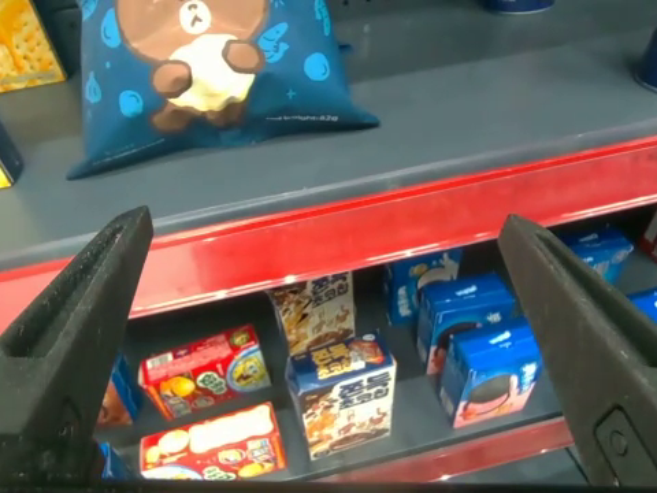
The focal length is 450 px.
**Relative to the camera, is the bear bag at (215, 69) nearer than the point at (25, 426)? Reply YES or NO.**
NO

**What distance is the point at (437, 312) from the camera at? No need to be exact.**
568 mm

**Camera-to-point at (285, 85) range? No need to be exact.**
264 mm

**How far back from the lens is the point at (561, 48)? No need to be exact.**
394 mm

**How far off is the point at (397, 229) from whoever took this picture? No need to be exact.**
275 mm

